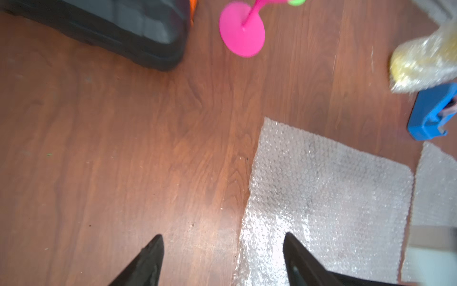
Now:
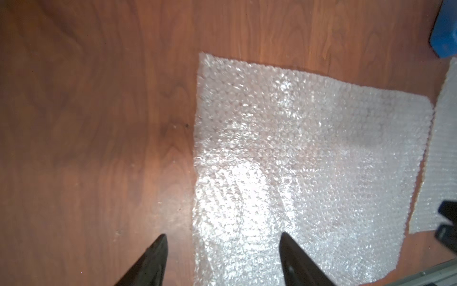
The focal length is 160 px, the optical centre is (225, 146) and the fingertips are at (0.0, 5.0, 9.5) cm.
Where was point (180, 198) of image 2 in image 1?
[234, 208]
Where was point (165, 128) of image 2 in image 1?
[234, 158]
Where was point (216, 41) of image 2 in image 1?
[272, 111]
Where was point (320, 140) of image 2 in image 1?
[331, 185]
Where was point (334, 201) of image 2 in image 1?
[340, 235]
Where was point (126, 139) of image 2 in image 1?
[211, 160]
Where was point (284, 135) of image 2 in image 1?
[307, 176]
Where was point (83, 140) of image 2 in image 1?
[189, 157]
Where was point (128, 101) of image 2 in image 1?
[218, 138]
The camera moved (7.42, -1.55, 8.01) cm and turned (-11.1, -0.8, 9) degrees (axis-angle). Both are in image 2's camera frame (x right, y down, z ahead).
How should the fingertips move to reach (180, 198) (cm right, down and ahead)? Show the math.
Same point in image 1: (234, 208)
Lens distortion: small
Without the rotation = (234, 208) rotated by (11.1, 0.8, -9) degrees = (242, 172)
Disparity in x = 242 − 180 = 62 px
Pixels from centre = 242 − 225 = 17 px
Depth = (focal length × move right − pixels from centre × move ahead) ÷ disparity = (160 × 7.42 − 17 × 8.01) ÷ 62 = (1187.2 − 136.17) ÷ 62 = 1051.03 ÷ 62 = 17.0 cm
Right of the camera ≈ -4.8 cm
Down from the camera ≈ 5.1 cm
Offset = (right, down, depth) − fingertips = (-4.8, 5.1, 17.0) − (0.0, 5.0, 9.5) = (-4.8, 0.1, 7.5) cm
Would the fingertips close on that exact spot? no
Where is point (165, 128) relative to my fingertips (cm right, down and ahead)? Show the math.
Same point in image 1: (234, 158)
Lens distortion: small
Without the rotation = (234, 158) rotated by (11.1, 0.8, -9) degrees = (236, 125)
Disparity in x = 236 − 165 = 71 px
Pixels from centre = 236 − 225 = 11 px
Depth = (focal length × move right − pixels from centre × move ahead) ÷ disparity = (160 × 7.42 − 11 × 8.01) ÷ 71 = (1187.2 − 88.11) ÷ 71 = 1099.09 ÷ 71 = 15.5 cm
Right of the camera ≈ -5.9 cm
Down from the camera ≈ -1.6 cm
Offset = (right, down, depth) − fingertips = (-5.9, -1.6, 15.5) − (0.0, 5.0, 9.5) = (-5.9, -6.6, 6.0) cm
Would the fingertips close on that exact spot? no
